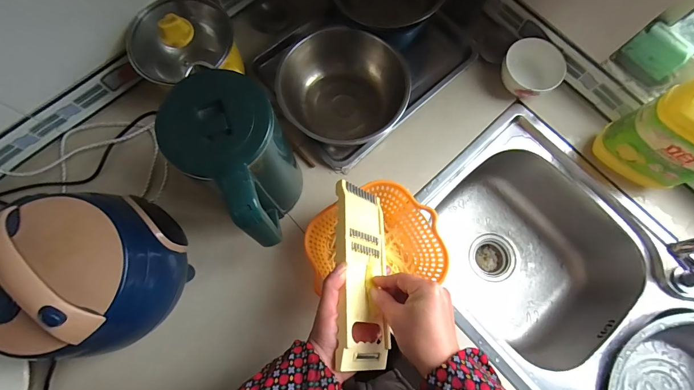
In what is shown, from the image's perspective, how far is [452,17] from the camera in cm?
68.1

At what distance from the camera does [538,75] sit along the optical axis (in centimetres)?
65.0

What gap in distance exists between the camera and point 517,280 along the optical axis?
0.77 meters

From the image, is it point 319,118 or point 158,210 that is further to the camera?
point 319,118

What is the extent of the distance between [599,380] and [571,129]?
18.37 inches

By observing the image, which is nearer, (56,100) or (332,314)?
(332,314)

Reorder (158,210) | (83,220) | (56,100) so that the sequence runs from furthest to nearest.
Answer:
(56,100) → (158,210) → (83,220)

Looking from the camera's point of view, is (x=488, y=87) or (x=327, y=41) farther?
(x=488, y=87)

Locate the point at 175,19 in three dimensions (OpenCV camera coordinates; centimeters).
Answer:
(-25.9, -26.4, 49.8)

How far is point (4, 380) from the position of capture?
454mm

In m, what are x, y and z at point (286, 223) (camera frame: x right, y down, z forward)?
(-0.103, 0.048, 0.561)

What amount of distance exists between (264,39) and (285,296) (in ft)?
1.67

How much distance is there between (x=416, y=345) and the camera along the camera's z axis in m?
0.35

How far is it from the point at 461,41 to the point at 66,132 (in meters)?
0.78

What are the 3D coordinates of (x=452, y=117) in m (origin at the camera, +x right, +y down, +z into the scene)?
(0.206, -0.152, 0.649)

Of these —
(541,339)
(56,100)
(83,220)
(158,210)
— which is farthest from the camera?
(541,339)

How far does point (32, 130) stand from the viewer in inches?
22.02

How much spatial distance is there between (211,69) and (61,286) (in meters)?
0.30

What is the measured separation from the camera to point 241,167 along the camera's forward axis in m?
0.35

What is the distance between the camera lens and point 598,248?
0.68 meters

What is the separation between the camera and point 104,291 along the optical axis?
37.8 cm

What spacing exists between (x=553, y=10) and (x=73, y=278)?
2.772ft

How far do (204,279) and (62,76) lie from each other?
1.557 ft
